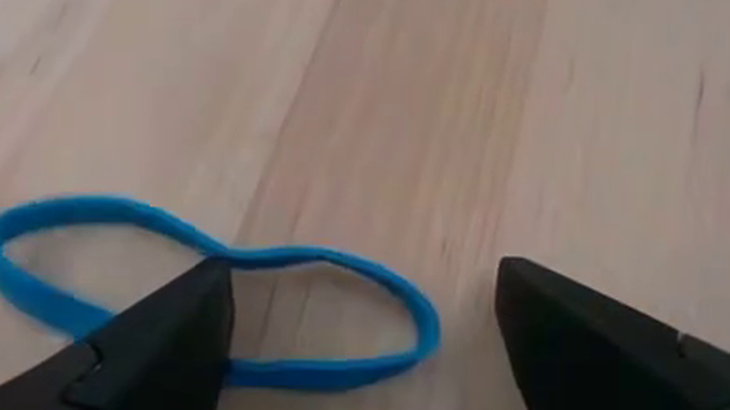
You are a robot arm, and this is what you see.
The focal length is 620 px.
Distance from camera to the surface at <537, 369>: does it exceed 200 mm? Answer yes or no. no
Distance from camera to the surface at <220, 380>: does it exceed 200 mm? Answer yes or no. no
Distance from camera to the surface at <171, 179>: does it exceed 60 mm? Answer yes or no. yes
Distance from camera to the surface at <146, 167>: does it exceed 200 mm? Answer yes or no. no
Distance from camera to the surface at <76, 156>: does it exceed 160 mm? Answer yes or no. no
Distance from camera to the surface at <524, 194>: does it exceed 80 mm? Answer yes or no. yes
